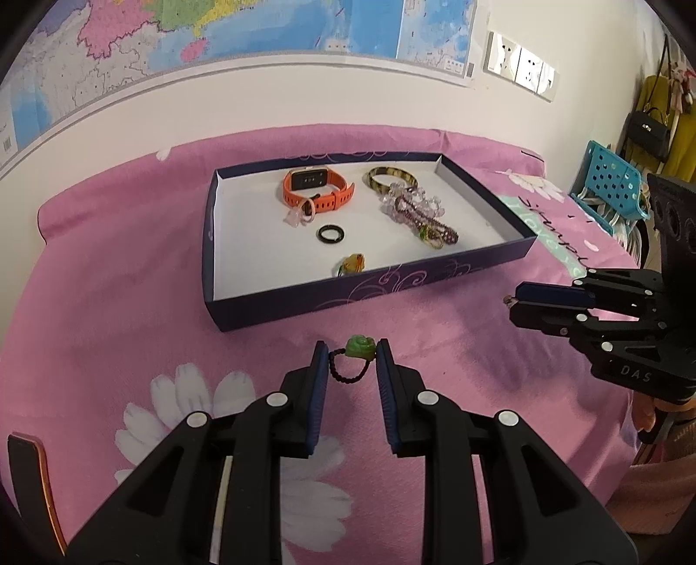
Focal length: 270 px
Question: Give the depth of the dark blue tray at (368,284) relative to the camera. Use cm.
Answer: 17.4cm

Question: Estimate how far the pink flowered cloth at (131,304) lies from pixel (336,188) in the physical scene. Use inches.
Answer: 9.2in

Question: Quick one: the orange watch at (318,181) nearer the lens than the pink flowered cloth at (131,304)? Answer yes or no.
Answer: no

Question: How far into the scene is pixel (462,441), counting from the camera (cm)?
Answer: 5.8cm

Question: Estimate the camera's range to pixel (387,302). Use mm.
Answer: 189mm

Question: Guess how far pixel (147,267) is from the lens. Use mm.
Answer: 186mm

